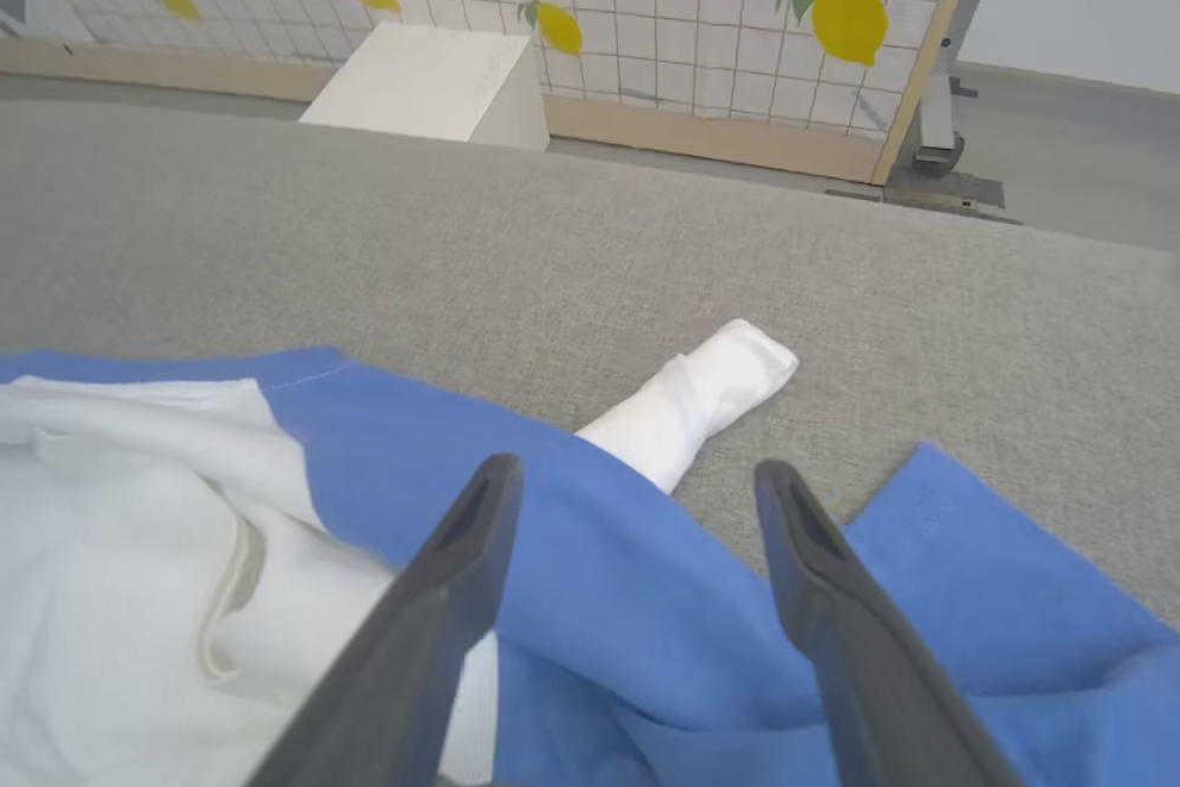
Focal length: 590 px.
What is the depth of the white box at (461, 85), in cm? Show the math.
Physical size ≈ 24.4 cm
Edge pixels: (337, 71), (540, 94)
Size in the image = √((540 - 337)² + (94 - 71)²) = 204 px
Distance = focal length · physical size / size in the image = 590 · 24.4 / 204 = 70.6 cm
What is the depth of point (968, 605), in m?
0.17
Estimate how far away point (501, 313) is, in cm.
23.4
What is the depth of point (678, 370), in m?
0.20
